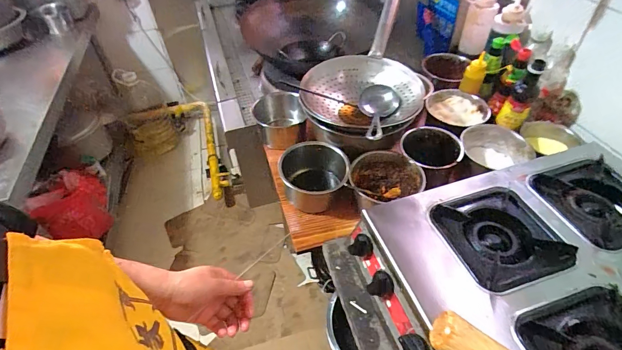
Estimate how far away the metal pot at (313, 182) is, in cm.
79.3
